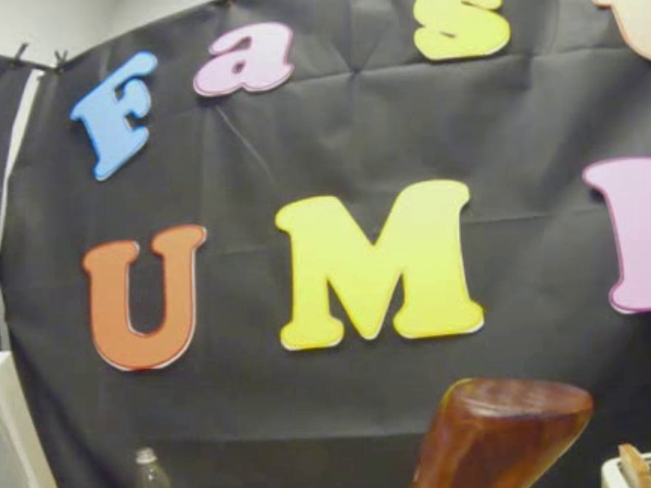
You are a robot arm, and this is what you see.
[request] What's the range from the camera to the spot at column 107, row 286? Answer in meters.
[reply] 0.961 metres
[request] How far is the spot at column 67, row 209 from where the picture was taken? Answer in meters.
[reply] 1.045 metres
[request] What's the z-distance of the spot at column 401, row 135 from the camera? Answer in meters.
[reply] 0.869 metres
